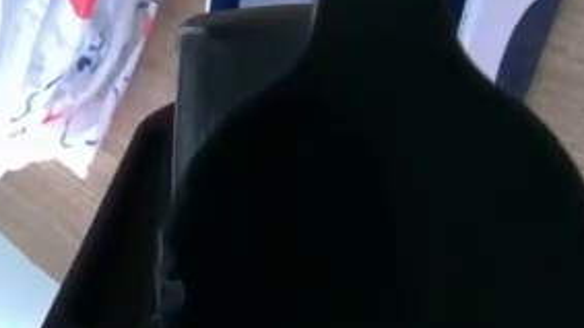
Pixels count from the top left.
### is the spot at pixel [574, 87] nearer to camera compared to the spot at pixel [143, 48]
yes

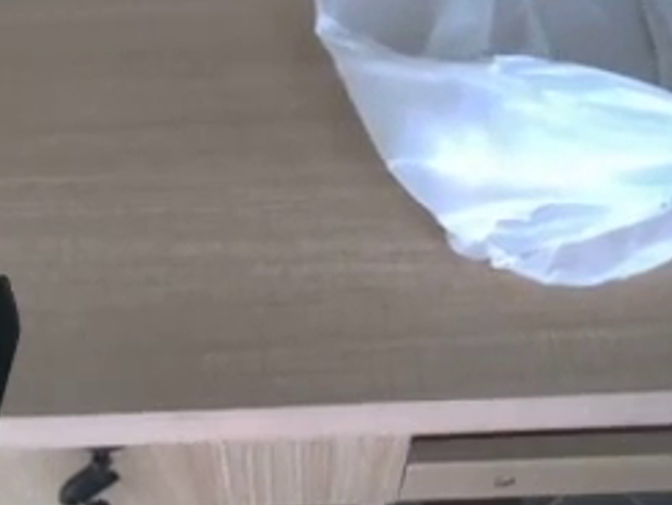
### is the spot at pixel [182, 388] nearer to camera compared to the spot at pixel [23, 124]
yes

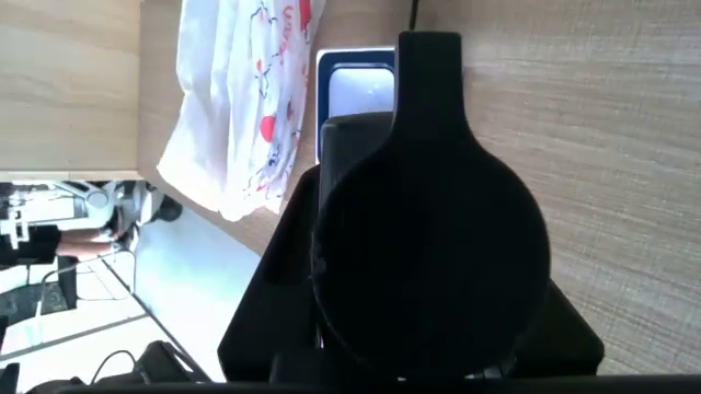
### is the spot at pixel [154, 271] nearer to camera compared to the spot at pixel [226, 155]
no

